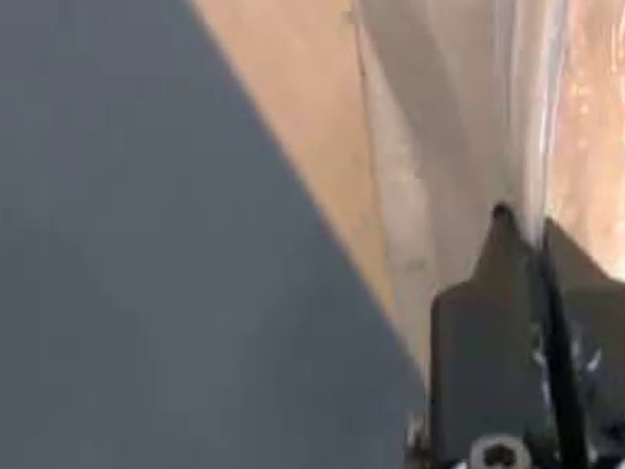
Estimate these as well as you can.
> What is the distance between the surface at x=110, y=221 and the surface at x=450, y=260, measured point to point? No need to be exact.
That's roughly 19 centimetres.
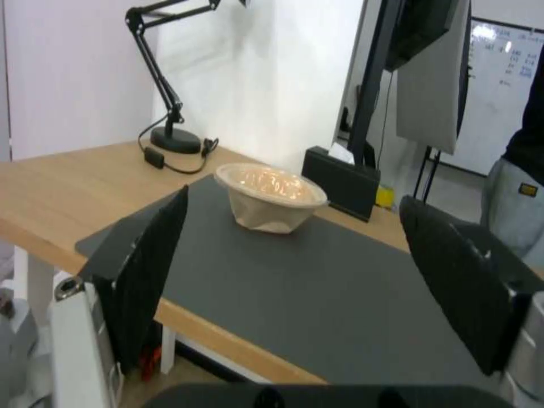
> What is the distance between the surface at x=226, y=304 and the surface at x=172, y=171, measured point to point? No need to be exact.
That's roughly 38 centimetres.
